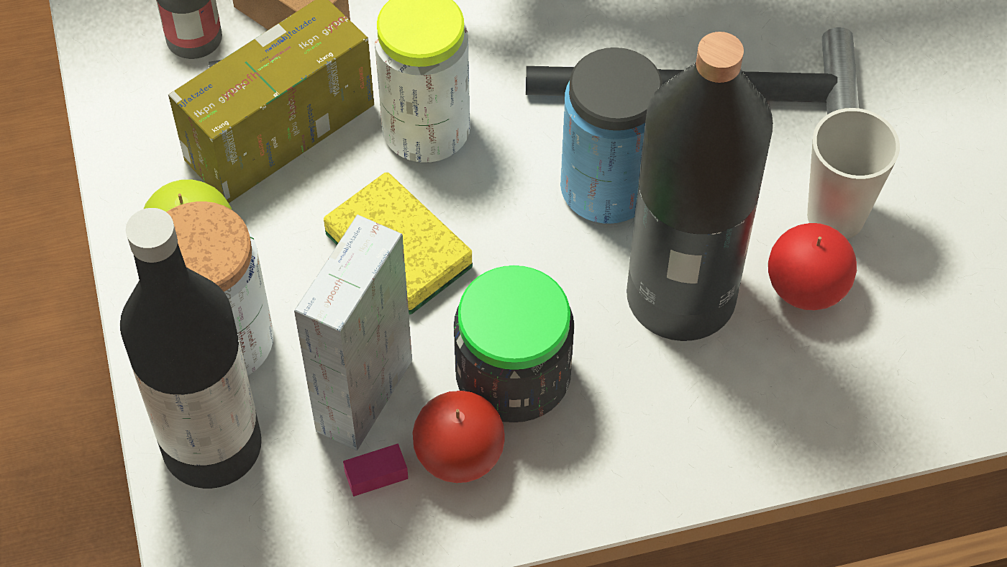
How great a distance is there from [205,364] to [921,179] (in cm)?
63.8

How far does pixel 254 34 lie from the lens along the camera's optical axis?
165.1 cm

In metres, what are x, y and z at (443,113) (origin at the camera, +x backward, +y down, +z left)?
(-1.522, -0.136, 0.048)

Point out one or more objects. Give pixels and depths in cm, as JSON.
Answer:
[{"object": "bottle", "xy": [698, 193], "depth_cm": 131.8}]

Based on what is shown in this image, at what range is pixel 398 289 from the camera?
1.37m

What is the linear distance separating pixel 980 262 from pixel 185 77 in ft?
2.24

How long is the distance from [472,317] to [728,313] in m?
0.22

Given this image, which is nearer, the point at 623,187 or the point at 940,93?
the point at 623,187

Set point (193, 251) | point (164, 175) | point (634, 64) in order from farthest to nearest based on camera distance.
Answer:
1. point (164, 175)
2. point (634, 64)
3. point (193, 251)

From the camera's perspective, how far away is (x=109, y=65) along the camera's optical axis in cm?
163.3

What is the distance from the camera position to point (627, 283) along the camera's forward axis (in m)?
1.50

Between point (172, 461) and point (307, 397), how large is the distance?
4.75 inches

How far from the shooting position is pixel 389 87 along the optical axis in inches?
59.19

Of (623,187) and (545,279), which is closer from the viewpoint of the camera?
(545,279)

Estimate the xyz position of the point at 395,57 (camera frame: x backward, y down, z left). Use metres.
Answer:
(-1.469, -0.174, 0.084)

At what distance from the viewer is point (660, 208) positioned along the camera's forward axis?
4.444 feet

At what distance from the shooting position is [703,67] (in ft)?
4.11

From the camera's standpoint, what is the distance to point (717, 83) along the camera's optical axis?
4.124 feet
